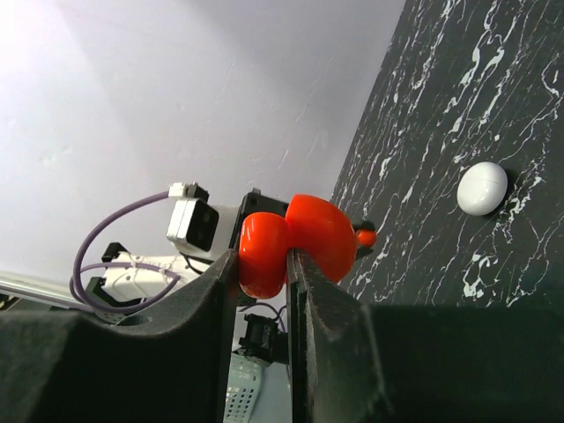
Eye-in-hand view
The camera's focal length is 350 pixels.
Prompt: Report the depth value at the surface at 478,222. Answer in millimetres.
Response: It's 321 millimetres away.

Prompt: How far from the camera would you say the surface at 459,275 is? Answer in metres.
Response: That's 0.326 metres.

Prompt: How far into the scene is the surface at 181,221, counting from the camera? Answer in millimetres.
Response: About 307 millimetres from the camera.

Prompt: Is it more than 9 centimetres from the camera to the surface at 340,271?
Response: yes

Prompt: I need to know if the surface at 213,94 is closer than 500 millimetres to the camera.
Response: no

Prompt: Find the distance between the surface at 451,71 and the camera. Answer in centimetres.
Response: Estimated at 45.2 centimetres.

